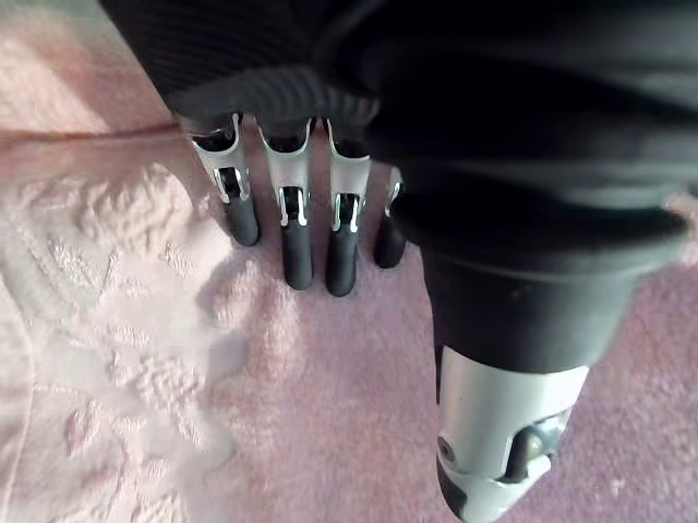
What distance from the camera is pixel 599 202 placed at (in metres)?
0.048

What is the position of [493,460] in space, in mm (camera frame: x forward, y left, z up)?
(66, -27, -38)

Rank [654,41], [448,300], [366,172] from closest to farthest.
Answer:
1. [654,41]
2. [448,300]
3. [366,172]

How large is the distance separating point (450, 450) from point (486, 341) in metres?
0.031

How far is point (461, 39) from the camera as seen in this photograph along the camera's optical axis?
45 millimetres

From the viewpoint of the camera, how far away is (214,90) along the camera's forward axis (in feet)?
0.235

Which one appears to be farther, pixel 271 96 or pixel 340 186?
pixel 340 186

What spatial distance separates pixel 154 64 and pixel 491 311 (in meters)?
0.081

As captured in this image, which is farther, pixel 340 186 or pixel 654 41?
pixel 340 186

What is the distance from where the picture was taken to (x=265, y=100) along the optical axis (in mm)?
73

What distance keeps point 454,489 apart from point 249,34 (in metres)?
0.105

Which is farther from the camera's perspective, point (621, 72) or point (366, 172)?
point (366, 172)

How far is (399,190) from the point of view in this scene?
0.133 meters

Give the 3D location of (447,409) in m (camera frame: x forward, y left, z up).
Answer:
(0.072, -0.020, -0.030)

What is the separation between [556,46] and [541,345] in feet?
0.144

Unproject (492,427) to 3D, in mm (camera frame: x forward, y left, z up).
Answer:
(64, -26, -30)

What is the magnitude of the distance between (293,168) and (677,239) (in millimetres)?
102

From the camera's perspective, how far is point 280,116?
0.078 metres

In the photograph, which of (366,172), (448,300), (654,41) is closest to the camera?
(654,41)

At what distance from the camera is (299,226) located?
0.129m

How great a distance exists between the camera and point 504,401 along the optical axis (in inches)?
2.42

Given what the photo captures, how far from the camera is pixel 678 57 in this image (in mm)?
39

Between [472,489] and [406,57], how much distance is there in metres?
0.085
